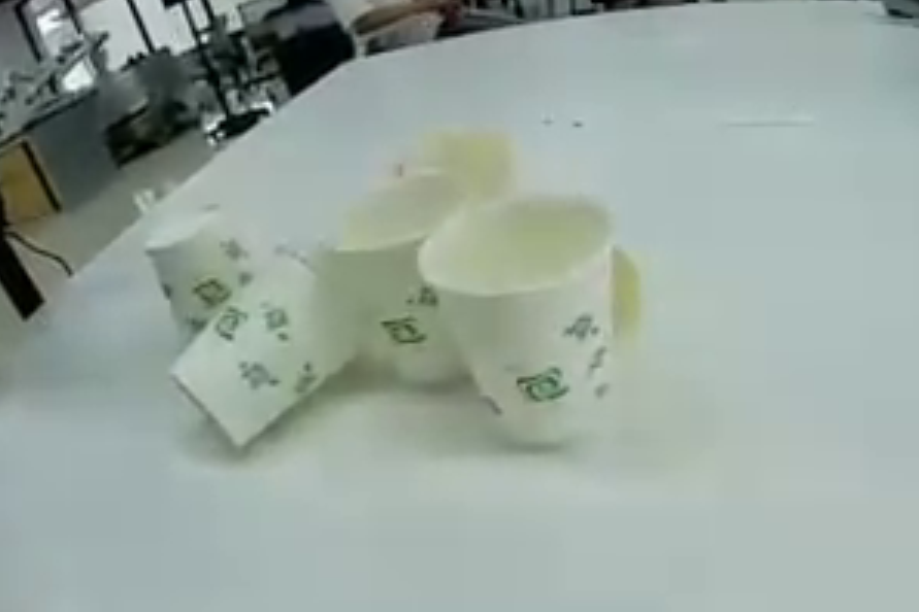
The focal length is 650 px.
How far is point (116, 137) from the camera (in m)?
4.457
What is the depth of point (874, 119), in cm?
40.4
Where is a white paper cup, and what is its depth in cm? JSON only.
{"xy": [372, 267], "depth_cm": 27.5}
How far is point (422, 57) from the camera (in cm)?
104.1
